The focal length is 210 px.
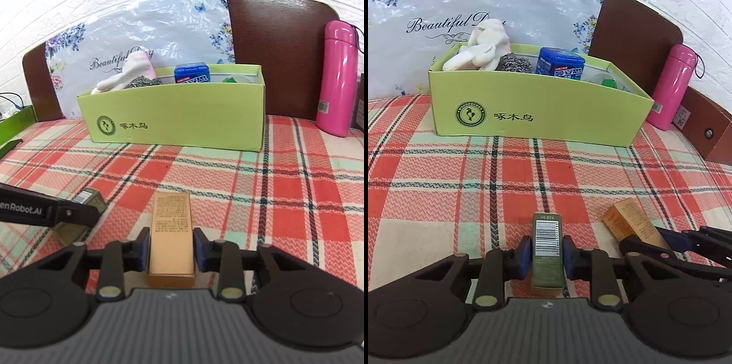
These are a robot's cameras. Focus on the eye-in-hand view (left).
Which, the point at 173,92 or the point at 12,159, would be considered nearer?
the point at 173,92

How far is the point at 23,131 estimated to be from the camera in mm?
533

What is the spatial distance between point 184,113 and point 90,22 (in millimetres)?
356

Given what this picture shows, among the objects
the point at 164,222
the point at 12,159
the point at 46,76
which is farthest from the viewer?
the point at 46,76

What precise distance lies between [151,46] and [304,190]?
0.370m

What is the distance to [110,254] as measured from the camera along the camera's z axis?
81 millimetres

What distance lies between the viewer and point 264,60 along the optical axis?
307 mm

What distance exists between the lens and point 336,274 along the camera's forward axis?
12.0 centimetres

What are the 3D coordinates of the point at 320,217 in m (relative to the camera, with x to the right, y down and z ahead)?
(0.134, 0.033, 0.167)

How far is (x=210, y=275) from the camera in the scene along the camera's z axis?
5.19 inches

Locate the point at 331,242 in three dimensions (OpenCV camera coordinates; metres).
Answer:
(0.133, 0.053, 0.143)

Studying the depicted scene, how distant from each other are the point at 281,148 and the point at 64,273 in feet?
0.911

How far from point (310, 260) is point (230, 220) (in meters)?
0.081

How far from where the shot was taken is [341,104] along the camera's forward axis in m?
0.240

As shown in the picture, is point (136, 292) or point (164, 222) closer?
point (136, 292)

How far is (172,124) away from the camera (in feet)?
0.880

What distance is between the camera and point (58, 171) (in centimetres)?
28.0

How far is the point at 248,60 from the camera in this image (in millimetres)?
317

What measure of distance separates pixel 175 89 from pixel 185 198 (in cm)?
14.5

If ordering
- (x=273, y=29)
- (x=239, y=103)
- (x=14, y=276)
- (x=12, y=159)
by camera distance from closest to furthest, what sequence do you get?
(x=14, y=276) < (x=239, y=103) < (x=273, y=29) < (x=12, y=159)

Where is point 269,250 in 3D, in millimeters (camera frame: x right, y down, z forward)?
(40, 31, 84)

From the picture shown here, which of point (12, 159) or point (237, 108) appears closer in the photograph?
point (237, 108)

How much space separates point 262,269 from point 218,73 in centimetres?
35.6
